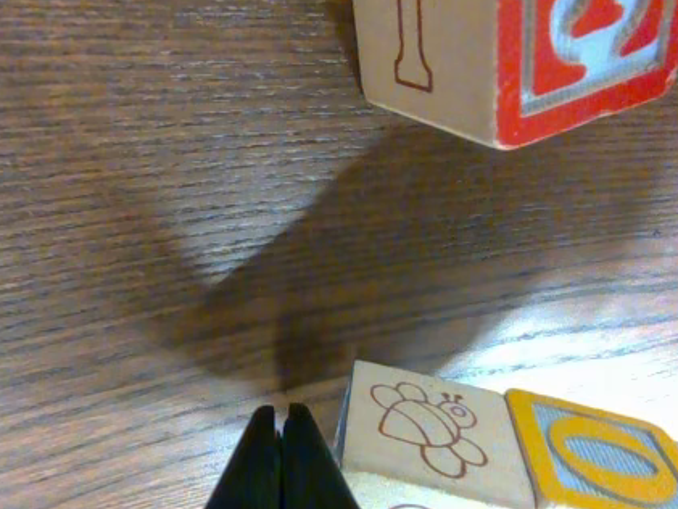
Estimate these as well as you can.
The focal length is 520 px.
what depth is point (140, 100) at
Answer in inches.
Depth: 2.8in.
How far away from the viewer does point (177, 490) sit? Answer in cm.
10.5cm from the camera.
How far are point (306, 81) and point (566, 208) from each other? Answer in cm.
Straight line: 7.1cm.
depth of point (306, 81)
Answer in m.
It's about 0.081m away.
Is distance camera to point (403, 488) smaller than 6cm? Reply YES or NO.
NO
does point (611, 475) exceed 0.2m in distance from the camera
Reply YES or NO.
NO
